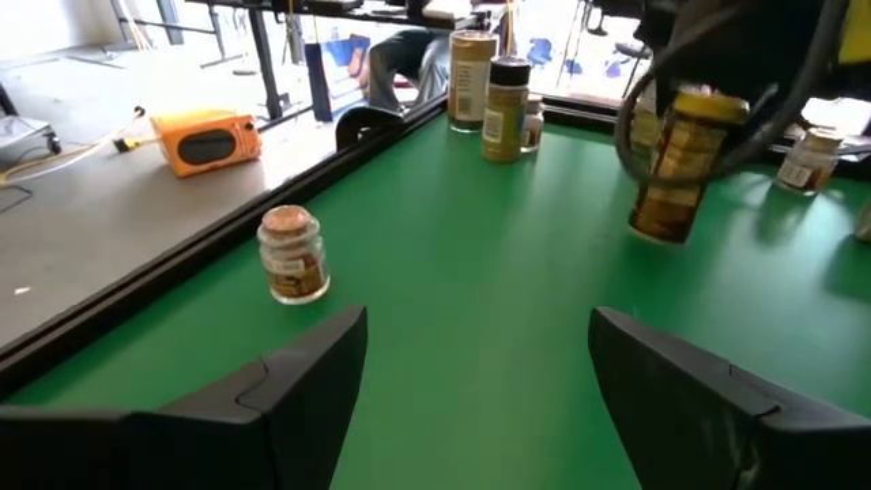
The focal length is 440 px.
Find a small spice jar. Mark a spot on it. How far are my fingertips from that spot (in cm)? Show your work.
Where the fingertips would meet: at (480, 326), depth ≈ 11.0 cm
Small spice jar: at (291, 255), depth ≈ 28.0 cm
Forward = object depth - fingertip depth = 28.0 - 11.0 = 17.0 cm
Right of the fingertips ≈ -10.4 cm
Down from the fingertips ≈ -1.5 cm
Distance = sqrt(forward^2 + right^2 + down^2) = sqrt(17.0^2 + (-10.4)^2 + (-1.5)^2) = 20.0 cm
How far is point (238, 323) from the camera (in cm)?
28.8
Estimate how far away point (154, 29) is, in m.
3.48
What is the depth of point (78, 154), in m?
2.29
